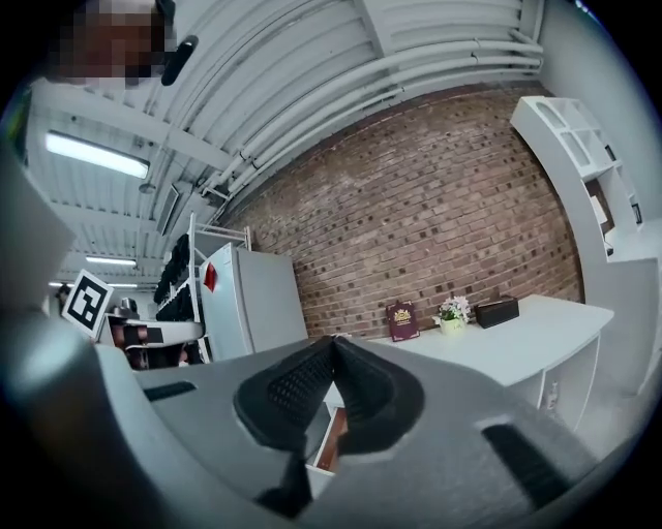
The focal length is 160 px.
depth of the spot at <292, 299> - 1.12 metres
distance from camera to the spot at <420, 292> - 0.88 metres
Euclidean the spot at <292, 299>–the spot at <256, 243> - 0.87 metres
